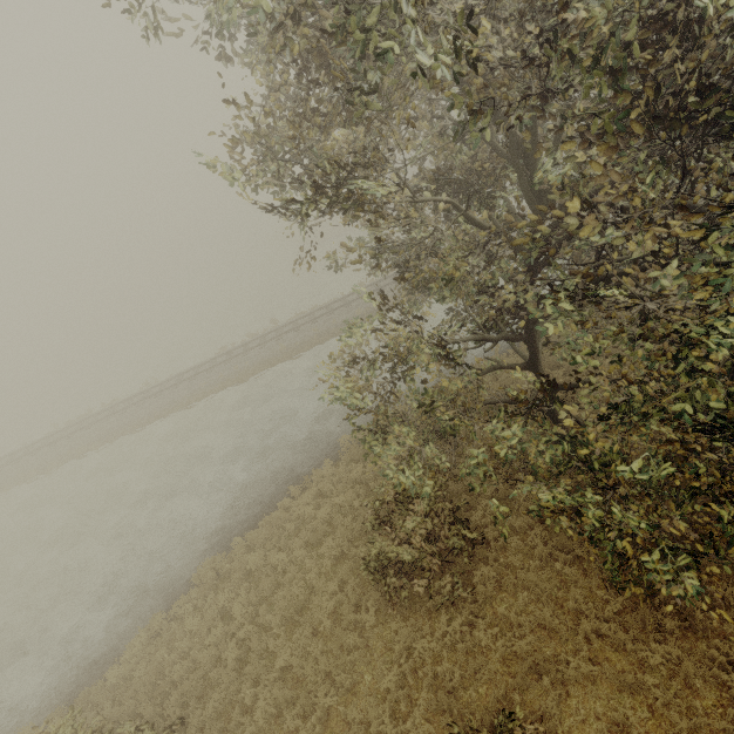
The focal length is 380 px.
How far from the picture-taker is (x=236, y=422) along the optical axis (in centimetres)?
2217

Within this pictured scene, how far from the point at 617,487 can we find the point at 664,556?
1700 millimetres

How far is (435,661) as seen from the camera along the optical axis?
29.4 ft

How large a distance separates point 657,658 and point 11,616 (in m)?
23.2

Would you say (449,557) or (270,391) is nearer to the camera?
(449,557)

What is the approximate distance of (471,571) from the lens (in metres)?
10.3

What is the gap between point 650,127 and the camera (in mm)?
4623

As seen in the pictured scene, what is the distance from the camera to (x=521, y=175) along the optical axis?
25.0ft

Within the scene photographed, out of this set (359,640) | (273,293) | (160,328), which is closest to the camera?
(359,640)

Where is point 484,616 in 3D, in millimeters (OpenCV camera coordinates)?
(2906, 6127, 9269)

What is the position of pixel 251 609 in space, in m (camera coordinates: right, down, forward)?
(-3.48, 7.29, 11.39)

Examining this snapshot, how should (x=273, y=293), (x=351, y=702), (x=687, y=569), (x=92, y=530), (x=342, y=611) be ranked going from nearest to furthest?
(x=687, y=569), (x=351, y=702), (x=342, y=611), (x=92, y=530), (x=273, y=293)

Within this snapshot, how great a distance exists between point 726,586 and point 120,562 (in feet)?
66.5

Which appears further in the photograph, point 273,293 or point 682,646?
point 273,293

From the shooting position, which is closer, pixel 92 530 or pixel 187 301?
pixel 92 530
